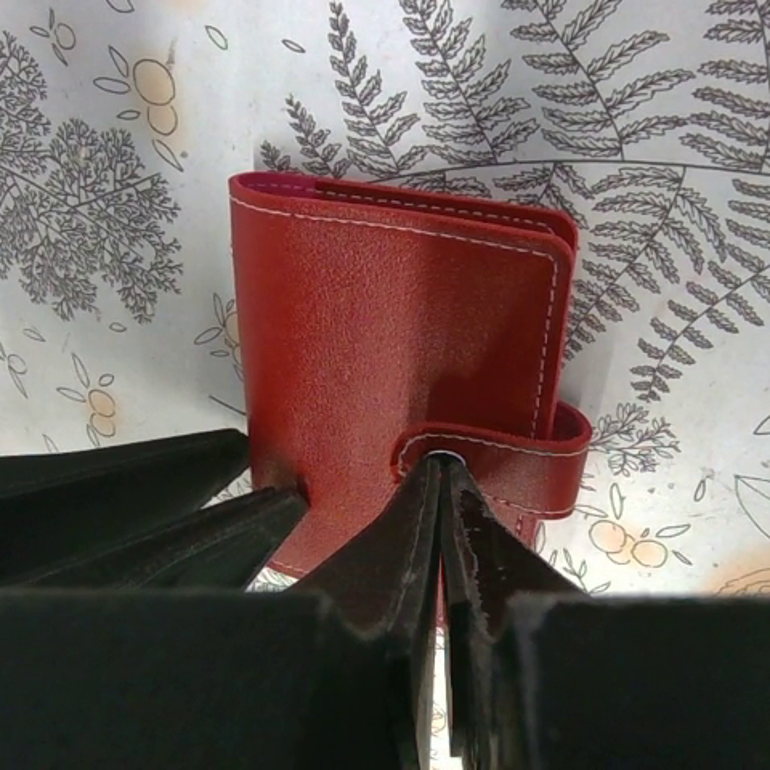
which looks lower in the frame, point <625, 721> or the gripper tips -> point <625, 721>
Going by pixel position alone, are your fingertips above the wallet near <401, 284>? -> no
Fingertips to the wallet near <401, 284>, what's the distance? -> 4.2 centimeters
